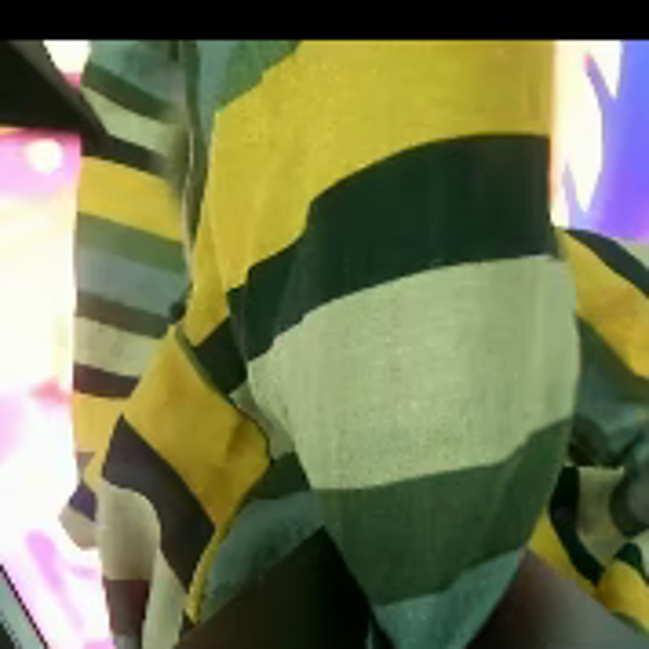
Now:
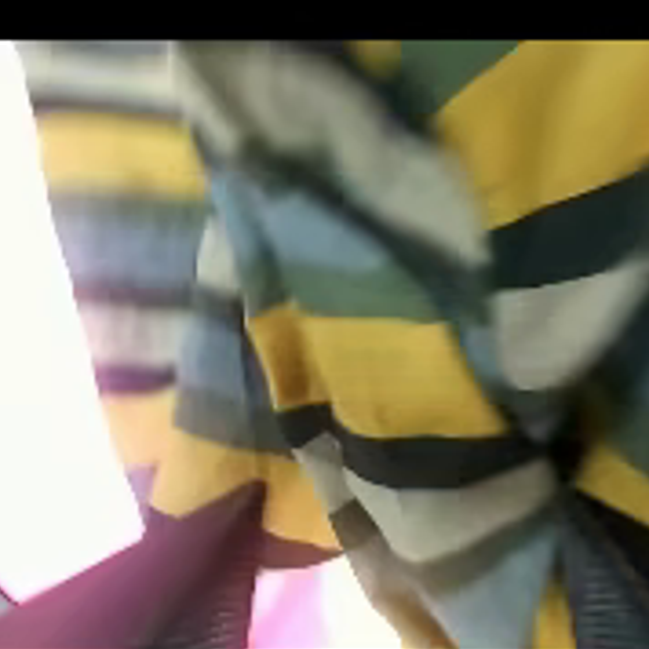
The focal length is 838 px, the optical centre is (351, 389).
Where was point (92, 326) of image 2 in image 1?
[82, 338]
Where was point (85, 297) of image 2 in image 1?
[82, 314]
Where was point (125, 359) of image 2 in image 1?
[100, 369]
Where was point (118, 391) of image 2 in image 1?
[88, 393]
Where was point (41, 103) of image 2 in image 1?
[88, 156]
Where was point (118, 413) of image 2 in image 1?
[84, 410]
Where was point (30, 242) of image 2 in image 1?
[53, 262]
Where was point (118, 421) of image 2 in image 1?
[82, 415]
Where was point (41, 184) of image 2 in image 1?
[73, 218]
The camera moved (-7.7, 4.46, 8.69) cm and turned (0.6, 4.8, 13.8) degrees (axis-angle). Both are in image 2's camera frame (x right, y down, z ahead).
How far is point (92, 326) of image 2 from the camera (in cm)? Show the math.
In image 1: (82, 338)
Lens distortion: small
Without the rotation = (82, 338) rotated by (-0.6, -4.8, -13.8) degrees = (-1, 422)
Parallax in y = 422 - 326 = 96 px
Pixels from centre = 422 - 389 = 33 px
Depth = (focal length · move down - pixels from centre · move ahead) / parallax = (838 · 4.46 - 33 · 8.69) / 96 = (3737.48 - 286.77) / 96 = 3450.71 / 96 = 35.9 cm
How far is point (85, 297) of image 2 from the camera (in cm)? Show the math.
In image 1: (82, 314)
Lens distortion: small
Without the rotation = (82, 314) rotated by (-0.6, -4.8, -13.8) degrees = (-7, 397)
Parallax in y = 397 - 297 = 100 px
Pixels from centre = 397 - 389 = 8 px
Depth = (focal length · move down - pixels from centre · move ahead) / parallax = (838 · 4.46 - 8 · 8.69) / 100 = (3737.48 - 69.52) / 100 = 3667.96 / 100 = 36.7 cm
